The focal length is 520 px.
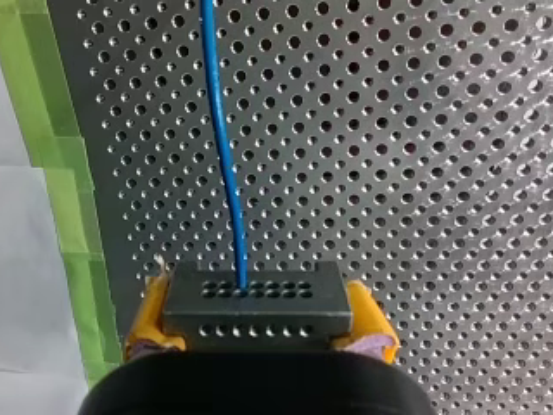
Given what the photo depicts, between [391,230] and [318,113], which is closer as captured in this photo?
[318,113]

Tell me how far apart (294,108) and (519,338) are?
0.902ft

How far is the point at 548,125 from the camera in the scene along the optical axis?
1.234ft

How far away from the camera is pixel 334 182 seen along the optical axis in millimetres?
409

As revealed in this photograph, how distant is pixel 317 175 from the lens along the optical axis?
40.8 cm

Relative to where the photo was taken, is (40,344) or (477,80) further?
(40,344)

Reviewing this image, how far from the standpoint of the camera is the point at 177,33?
14.64 inches

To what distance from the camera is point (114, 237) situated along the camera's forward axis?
450 millimetres

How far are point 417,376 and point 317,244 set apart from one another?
16.4 cm

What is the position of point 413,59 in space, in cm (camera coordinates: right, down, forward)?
(9.4, -10.1, 36.8)

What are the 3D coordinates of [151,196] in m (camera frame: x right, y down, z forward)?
(-0.105, -0.009, 0.429)

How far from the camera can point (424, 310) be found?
0.451 meters

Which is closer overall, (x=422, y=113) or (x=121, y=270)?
(x=422, y=113)

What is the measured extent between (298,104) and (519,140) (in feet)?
0.521

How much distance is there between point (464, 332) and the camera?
0.463 m

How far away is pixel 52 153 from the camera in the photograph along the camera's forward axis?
1.382 ft

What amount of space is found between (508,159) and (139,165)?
281mm

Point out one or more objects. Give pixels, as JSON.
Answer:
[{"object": "dark connector block", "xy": [258, 303]}, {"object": "blue cable", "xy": [223, 146]}]
